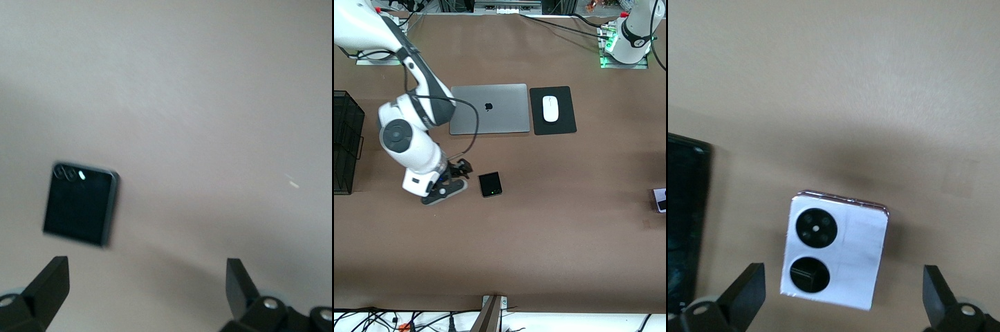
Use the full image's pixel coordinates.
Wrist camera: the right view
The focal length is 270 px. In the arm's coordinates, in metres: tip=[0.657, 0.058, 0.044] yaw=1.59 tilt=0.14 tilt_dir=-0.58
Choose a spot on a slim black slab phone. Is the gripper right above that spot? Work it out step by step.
Slim black slab phone: at (670, 228)
Going straight down, the gripper lands at: (851, 244)
Error right in the image: about -0.150 m
Error up in the image: about 0.006 m
Image right, in the arm's axes = (cos(yaw), sin(yaw)) = (cos(1.59), sin(1.59)) = (-0.019, 1.000)
Image up, in the arm's axes = (-sin(yaw), cos(yaw)) = (-1.000, -0.019)
Move = error right * image right + error up * image up = -0.150 * (-0.019, 1.000) + 0.006 * (-1.000, -0.019) = (-0.003, -0.150) m
Goal = tip + move = (0.657, 0.058) + (-0.003, -0.150) = (0.654, -0.092) m
Distance to move = sqrt((-0.003)^2 + (-0.150)^2) = 0.150 m
Lined up (within 0.02 m)? 0.150 >= 0.02, so no
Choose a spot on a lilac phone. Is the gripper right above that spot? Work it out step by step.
Lilac phone: at (834, 252)
Going straight down, the gripper lands at: (851, 244)
Error right in the image: about -0.013 m
Error up in the image: about -0.006 m
Image right, in the arm's axes = (cos(yaw), sin(yaw)) = (cos(1.59), sin(1.59)) = (-0.019, 1.000)
Image up, in the arm's axes = (-sin(yaw), cos(yaw)) = (-1.000, -0.019)
Move = error right * image right + error up * image up = -0.013 * (-0.019, 1.000) + (-0.006) * (-1.000, -0.019) = (0.006, -0.013) m
Goal = tip + move = (0.657, 0.058) + (0.006, -0.013) = (0.663, 0.045) m
Distance to move = sqrt(0.006^2 + (-0.013)^2) = 0.014 m
Lined up (within 0.02 m)? 0.014 < 0.02, so yes
